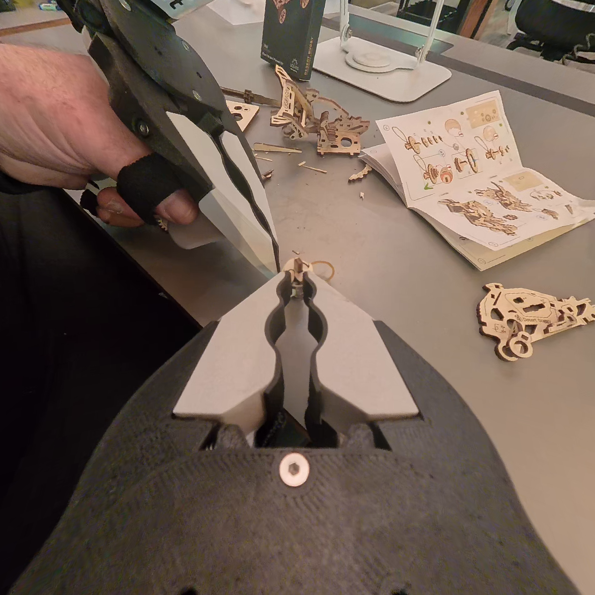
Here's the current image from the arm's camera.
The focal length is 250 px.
Q: What distance is there between pixel (591, 498) and pixel (268, 210) (mm)? Tell me briefly.
A: Estimated: 243 mm.
Q: With pixel (136, 67) as zero, what's the depth of pixel (261, 80) (mm)? Tell me briefly.
A: Estimated 251 mm.
Q: From this vantage point, how far off is pixel (255, 195) (mm)? Tell me briefly.
A: Around 165 mm.
Q: Check: pixel (441, 300) nearer than 100 mm to camera? Reply YES or NO.
A: NO
Q: What's the depth to pixel (268, 210) (mm)? Tell me briefly.
A: Looks like 171 mm.
